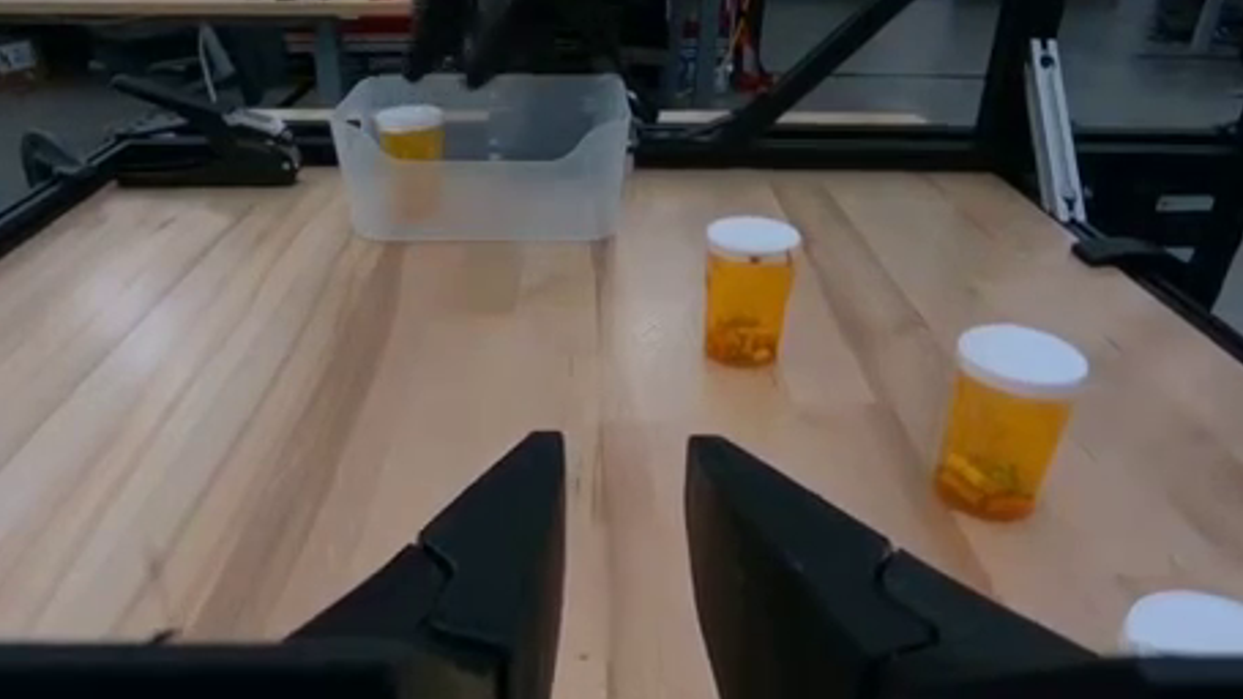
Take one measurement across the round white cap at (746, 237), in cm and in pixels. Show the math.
Physical size: about 4.4 cm
Endpoints: (708, 237), (799, 237)
Size in pixels = 799 - 708 = 91 px
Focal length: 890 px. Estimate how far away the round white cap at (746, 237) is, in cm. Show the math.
Depth = focal length * physical size / size in pixels = 890 * 4.4 / 91 = 43.0 cm
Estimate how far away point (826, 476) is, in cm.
37.5
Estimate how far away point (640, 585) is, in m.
0.318
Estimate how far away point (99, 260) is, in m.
0.573
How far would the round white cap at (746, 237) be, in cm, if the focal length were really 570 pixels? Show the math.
Depth = focal length * physical size / size in pixels = 570 * 4.4 / 91 = 27.6 cm
